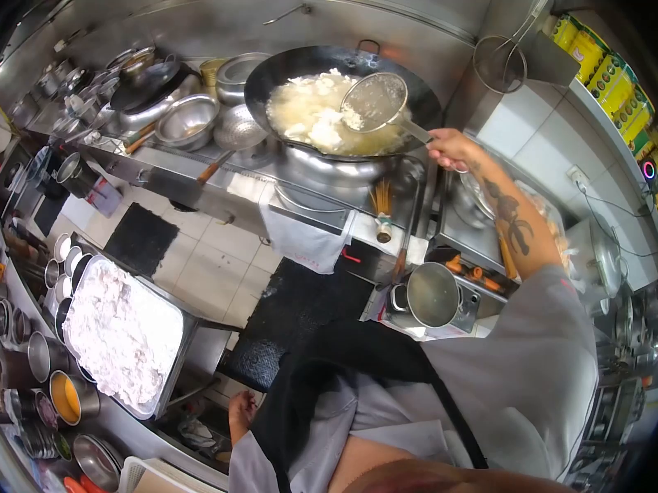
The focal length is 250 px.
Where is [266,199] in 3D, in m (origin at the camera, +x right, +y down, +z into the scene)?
(-0.209, -0.158, 0.818)

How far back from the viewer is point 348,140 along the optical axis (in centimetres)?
75.4

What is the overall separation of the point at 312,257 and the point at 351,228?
0.34 meters

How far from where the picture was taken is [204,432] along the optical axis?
0.66 m

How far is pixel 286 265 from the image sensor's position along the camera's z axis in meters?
1.56

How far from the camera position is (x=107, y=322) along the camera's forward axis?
452 mm

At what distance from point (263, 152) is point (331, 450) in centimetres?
103.8

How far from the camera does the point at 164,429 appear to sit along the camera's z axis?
0.62 m

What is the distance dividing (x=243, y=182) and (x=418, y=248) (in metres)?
0.64

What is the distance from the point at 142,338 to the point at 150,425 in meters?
0.31

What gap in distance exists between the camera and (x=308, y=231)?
2.942 ft

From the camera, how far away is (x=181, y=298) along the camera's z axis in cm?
139.1

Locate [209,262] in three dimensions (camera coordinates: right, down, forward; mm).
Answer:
(-773, 106, 1510)

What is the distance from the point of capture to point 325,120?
2.383 ft

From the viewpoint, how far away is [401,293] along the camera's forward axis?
3.210ft

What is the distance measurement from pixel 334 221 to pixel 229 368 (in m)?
1.08

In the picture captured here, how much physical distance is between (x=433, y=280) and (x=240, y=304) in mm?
1079

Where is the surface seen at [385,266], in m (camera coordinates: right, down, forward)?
(0.343, 0.118, 1.509)
